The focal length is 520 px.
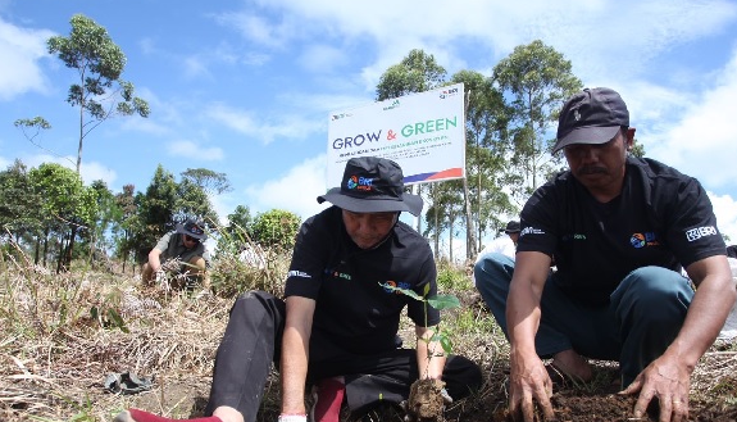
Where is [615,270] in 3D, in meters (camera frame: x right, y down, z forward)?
(0.98, 0.23, 2.03)

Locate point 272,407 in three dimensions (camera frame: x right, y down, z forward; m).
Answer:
(-0.43, 0.88, 2.31)

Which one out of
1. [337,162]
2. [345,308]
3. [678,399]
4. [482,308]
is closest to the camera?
[678,399]

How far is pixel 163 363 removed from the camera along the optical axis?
269cm

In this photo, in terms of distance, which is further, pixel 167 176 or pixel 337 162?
pixel 167 176

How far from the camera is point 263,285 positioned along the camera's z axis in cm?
412

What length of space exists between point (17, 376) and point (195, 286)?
7.51 feet

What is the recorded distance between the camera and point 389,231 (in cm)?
217

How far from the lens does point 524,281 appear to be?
188cm

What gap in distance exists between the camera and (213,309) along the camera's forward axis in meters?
3.84

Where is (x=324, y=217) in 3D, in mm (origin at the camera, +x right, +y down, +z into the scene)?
(-188, 29, 2276)

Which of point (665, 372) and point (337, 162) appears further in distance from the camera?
point (337, 162)

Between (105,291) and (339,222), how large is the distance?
2026 millimetres

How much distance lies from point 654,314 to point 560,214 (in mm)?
499

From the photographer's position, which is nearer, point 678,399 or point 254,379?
point 678,399

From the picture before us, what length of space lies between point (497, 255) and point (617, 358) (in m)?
0.66

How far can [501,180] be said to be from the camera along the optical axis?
67.8ft

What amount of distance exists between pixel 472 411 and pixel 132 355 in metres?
1.77

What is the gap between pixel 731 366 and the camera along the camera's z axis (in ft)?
6.09

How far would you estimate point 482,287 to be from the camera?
2.37 metres

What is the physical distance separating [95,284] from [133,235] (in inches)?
779

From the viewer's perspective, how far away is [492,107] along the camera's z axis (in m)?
19.7

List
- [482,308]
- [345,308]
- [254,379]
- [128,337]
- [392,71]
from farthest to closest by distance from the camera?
[392,71], [482,308], [128,337], [345,308], [254,379]
